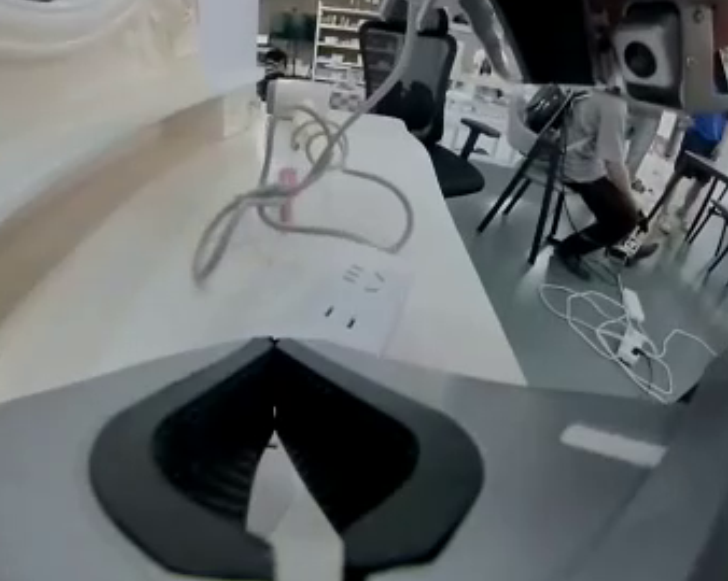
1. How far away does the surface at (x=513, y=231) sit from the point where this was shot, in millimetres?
2046
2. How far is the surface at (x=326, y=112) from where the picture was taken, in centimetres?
53.3
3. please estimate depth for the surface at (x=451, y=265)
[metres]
0.301
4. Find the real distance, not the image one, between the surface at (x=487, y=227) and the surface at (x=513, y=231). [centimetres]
17.9
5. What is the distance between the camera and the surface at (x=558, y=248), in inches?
75.3
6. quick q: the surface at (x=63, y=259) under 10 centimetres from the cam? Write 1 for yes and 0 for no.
0
